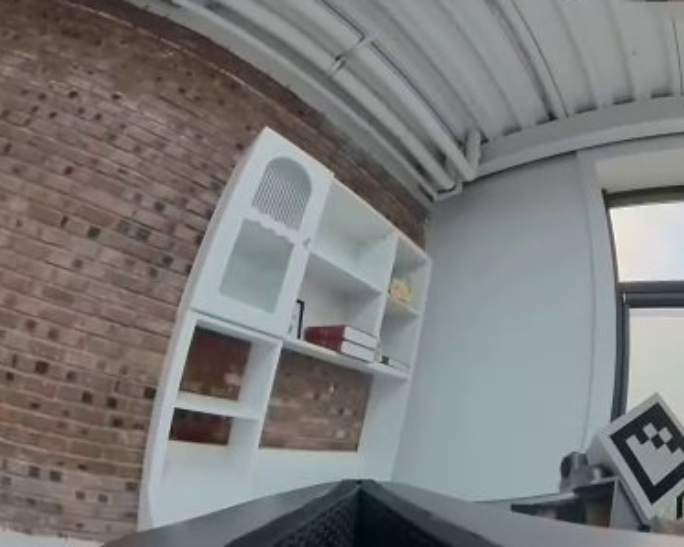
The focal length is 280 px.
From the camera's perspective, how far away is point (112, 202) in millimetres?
862

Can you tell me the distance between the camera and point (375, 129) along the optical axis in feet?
5.276

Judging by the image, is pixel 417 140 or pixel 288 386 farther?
pixel 417 140

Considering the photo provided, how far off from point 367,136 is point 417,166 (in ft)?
1.240

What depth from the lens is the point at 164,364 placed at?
2.744 feet

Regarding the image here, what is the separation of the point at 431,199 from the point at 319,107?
3.474 ft

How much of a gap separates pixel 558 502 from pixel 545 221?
5.691ft

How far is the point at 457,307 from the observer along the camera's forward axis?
1.567 meters

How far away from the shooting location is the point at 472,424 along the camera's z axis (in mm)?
1165

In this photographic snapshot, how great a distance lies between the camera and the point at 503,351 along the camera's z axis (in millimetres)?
1250

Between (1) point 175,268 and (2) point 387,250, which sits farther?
(2) point 387,250

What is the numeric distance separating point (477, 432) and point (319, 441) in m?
0.800

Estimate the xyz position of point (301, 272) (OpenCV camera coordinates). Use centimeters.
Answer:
(-13.3, -0.5, 92.4)

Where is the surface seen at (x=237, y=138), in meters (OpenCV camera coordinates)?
(-0.465, -0.623, 1.224)

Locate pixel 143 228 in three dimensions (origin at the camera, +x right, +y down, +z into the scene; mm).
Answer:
(-711, -193, 919)

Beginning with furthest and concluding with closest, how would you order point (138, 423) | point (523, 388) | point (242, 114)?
1. point (242, 114)
2. point (523, 388)
3. point (138, 423)

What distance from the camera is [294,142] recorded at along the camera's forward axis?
56.00 inches

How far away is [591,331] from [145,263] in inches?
73.49

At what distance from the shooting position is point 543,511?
106 mm

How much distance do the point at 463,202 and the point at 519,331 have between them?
1.045 metres

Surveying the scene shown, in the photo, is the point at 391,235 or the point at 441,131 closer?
the point at 391,235

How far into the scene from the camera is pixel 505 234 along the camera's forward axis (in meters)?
1.572

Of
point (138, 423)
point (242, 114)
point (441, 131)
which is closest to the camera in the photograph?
point (138, 423)
